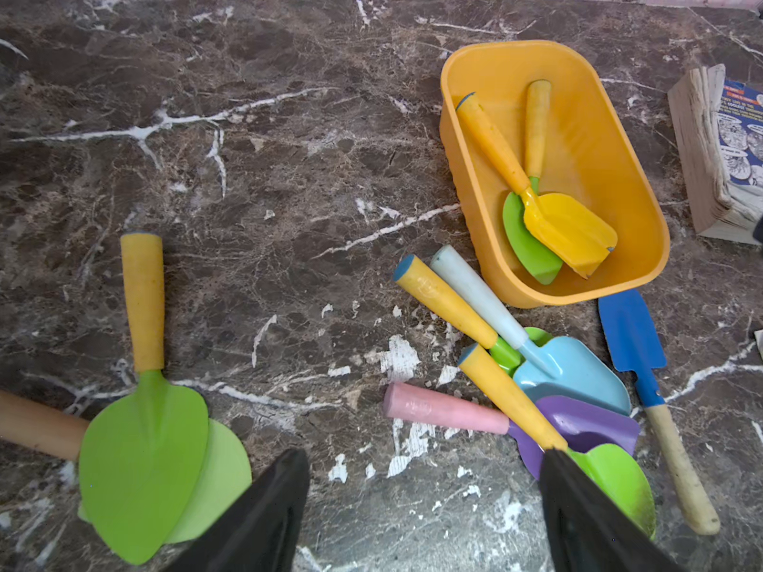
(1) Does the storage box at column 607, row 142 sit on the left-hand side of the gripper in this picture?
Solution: No.
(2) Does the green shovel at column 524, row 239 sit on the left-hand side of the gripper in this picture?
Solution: No.
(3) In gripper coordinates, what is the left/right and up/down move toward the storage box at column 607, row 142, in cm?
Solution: 17.9 cm right, then 6.3 cm up.
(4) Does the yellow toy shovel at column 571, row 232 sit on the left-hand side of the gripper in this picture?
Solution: No.
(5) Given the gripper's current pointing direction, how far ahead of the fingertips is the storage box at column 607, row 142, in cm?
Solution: 27.3 cm.
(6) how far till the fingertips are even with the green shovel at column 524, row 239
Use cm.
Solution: 23.1 cm.
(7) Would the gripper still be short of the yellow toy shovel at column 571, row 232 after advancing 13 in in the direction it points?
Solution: No.
